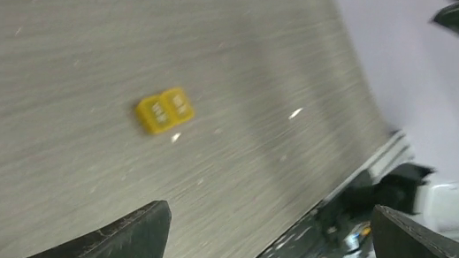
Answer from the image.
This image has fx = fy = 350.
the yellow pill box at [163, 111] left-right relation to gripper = Left.
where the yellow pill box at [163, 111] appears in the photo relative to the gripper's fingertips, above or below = Above.
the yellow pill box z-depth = 39.5 centimetres.
